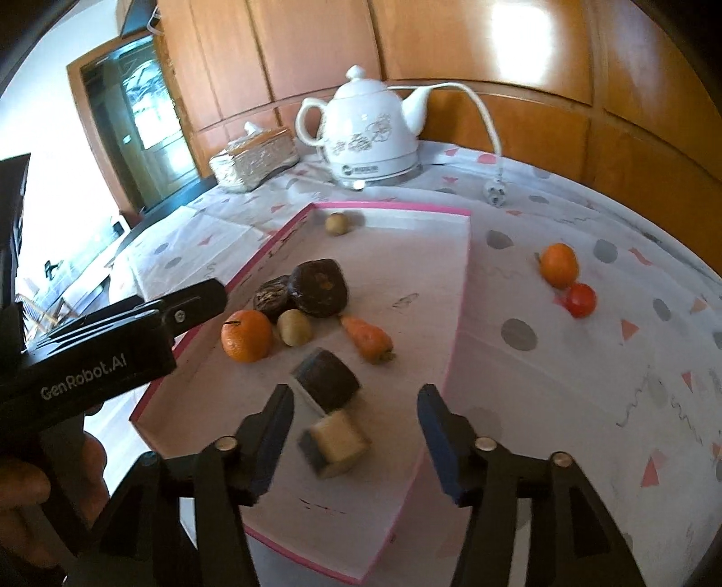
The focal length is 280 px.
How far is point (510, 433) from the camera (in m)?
0.134
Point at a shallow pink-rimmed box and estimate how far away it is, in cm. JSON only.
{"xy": [388, 206], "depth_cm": 27.8}
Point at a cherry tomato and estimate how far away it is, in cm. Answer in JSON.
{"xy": [581, 300], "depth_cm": 16.8}
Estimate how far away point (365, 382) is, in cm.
17.3
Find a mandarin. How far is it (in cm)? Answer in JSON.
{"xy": [560, 265], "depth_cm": 18.4}
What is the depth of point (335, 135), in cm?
34.5
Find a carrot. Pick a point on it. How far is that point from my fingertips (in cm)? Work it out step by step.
Where the fingertips would meet: pixel (356, 391), depth ~ 12.9 cm
Carrot: pixel (368, 345), depth ~ 17.0 cm
Ahead = object depth - fingertip depth = 17.0 - 12.9 = 4.1 cm
Right of the fingertips ~ 0.8 cm
Down from the fingertips ~ -1.7 cm
Distance = sqrt(ahead**2 + right**2 + down**2) = sqrt(4.1**2 + 0.8**2 + (-1.7)**2) = 4.5 cm
